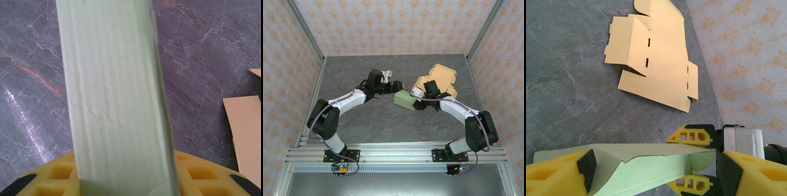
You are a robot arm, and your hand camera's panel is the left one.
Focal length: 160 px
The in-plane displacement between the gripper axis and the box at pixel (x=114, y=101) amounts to 0.7 cm to the left and 4.4 cm up.
